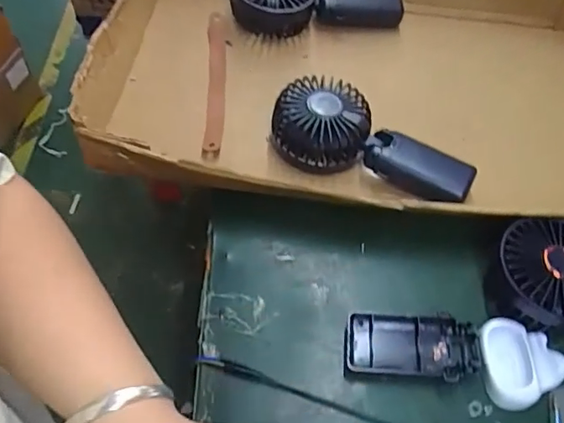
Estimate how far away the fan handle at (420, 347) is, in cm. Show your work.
Edge pixels: (343, 346), (479, 350)
Physical size ~ 9.8 cm
Size in pixels = sqrt((479 - 343)**2 + (350 - 346)**2) = 136 px
Focal length ~ 510 px
Depth = focal length * physical size / size in pixels = 510 * 9.8 / 136 = 36.8 cm
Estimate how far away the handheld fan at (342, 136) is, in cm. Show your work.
Edge pixels: (271, 122), (476, 169)
Physical size ~ 18.6 cm
Size in pixels = sqrt((476 - 271)**2 + (169 - 122)**2) = 210 px
Depth = focal length * physical size / size in pixels = 510 * 18.6 / 210 = 45.2 cm
